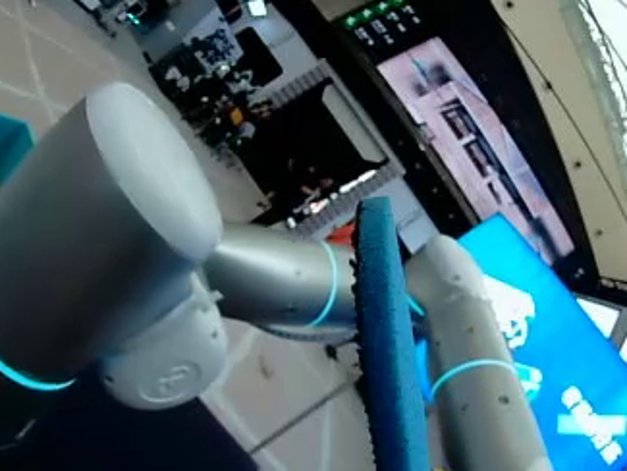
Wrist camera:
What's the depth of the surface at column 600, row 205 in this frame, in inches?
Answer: 233.5
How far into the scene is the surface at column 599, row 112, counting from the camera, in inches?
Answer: 229.6
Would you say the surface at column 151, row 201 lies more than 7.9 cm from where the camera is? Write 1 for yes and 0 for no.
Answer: 1
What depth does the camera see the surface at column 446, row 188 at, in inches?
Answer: 305.9
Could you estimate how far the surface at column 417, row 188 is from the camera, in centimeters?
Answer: 795.2
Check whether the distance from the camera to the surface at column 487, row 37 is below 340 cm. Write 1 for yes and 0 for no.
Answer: 0
